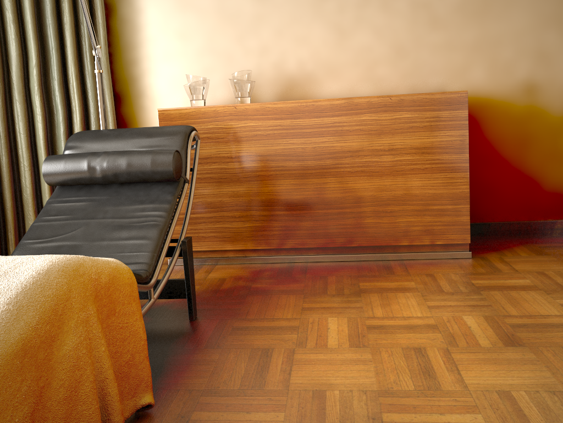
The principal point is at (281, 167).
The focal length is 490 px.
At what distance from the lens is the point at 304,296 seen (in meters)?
2.20

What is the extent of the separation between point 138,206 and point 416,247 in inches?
60.3

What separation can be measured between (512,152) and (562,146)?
291 mm

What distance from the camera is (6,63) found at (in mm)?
2690

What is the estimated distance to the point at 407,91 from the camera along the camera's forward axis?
2985 mm

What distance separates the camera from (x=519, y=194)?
117 inches

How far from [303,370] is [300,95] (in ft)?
6.11

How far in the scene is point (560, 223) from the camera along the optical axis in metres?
2.97

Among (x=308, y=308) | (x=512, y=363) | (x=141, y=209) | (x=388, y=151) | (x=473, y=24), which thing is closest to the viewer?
(x=512, y=363)

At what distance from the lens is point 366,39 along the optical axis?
2978 mm

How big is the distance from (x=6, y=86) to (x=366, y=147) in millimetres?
2021

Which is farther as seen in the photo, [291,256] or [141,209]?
[291,256]

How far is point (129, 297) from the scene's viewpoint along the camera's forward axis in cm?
137

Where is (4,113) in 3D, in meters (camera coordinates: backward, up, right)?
(-2.64, 0.29, -1.51)

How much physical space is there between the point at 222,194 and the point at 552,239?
6.50 ft

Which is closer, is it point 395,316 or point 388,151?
point 395,316

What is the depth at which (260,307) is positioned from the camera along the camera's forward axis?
2102 millimetres

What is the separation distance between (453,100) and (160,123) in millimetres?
1588

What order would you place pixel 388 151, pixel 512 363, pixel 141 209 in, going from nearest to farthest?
pixel 512 363
pixel 141 209
pixel 388 151

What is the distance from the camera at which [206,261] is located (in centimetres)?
277

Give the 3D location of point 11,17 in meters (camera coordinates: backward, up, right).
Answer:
(-2.62, 0.81, -1.46)

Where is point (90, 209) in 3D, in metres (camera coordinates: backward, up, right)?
(-1.94, -0.16, -0.76)

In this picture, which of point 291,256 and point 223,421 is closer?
point 223,421
